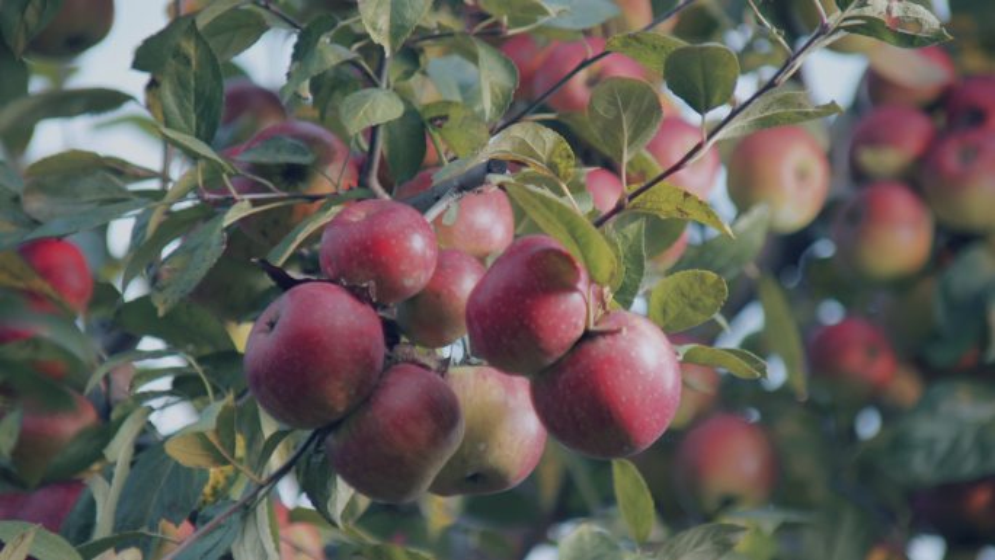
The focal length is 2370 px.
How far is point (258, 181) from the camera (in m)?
1.276
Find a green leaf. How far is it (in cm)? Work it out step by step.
Pixel: (776, 114)
Opposite edges: (709, 138), (834, 102)
Span in the image = √((834 - 709)² + (138 - 102)²) = 130 px
Real span ≈ 6.3 cm
Depth = focal length · real span / span in the image = 2370 · 6.3 / 130 = 114.9 cm
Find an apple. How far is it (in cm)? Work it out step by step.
Pixel: (611, 389)
Opposite edges: (556, 438), (666, 339)
Span in the image = √((666 - 556)² + (438 - 339)²) = 148 px
Real span ≈ 7.0 cm
Depth = focal length · real span / span in the image = 2370 · 7.0 / 148 = 112.1 cm
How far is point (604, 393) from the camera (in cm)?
110.7
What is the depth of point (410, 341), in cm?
119.7
